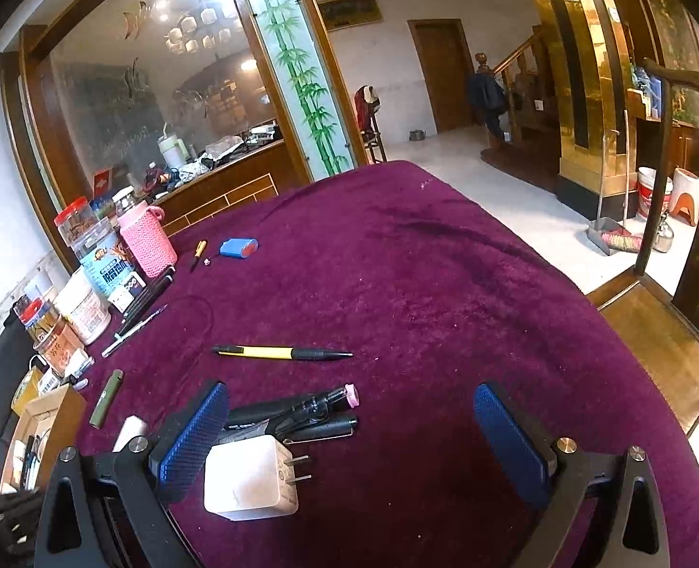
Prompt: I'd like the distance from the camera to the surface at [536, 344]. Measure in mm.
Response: 160 mm

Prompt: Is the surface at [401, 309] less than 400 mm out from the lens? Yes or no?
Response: Yes

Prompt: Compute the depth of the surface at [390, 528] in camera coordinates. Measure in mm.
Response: 106 mm

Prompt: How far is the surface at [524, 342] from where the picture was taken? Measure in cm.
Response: 16.6 cm

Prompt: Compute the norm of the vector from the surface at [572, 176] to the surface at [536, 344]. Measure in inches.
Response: 80.1 in

